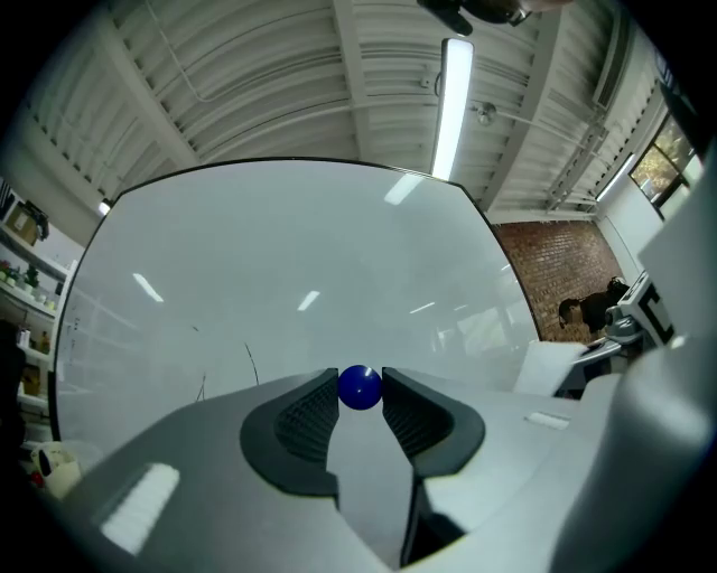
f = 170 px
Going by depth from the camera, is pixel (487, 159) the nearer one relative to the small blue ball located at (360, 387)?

No.

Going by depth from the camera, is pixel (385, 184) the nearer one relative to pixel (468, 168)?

Yes.

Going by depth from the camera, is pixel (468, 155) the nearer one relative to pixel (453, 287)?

No.

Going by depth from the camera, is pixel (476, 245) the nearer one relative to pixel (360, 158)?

Yes.

